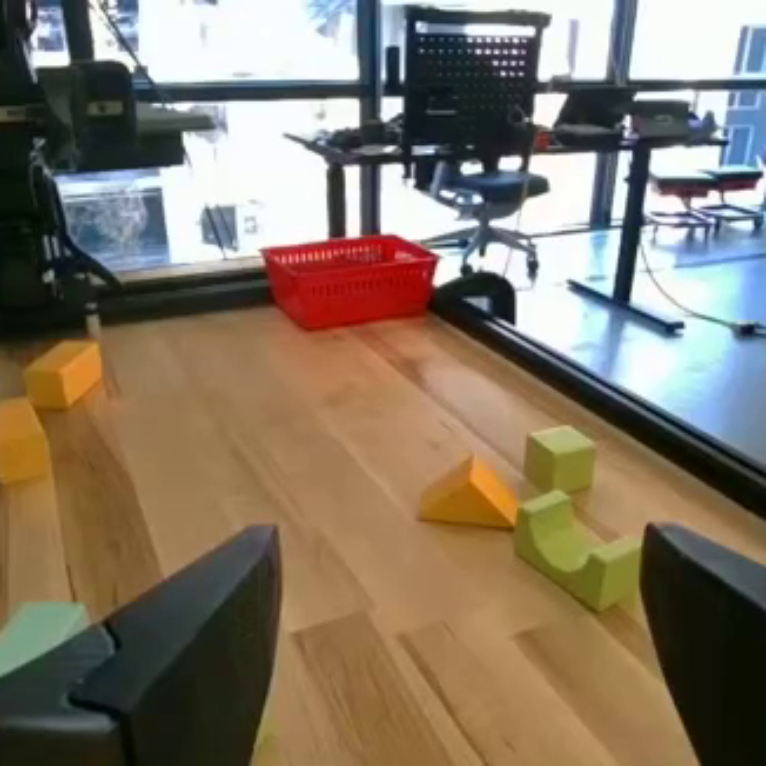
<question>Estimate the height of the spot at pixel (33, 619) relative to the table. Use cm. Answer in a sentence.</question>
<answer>Its height is 1.7 cm.</answer>
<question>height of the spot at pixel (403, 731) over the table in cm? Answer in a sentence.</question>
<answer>Its height is 0.0 cm.</answer>
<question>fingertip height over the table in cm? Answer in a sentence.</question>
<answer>I'd estimate 18.5 cm.</answer>
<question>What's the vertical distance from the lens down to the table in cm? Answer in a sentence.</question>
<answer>It's 25.3 cm up.</answer>
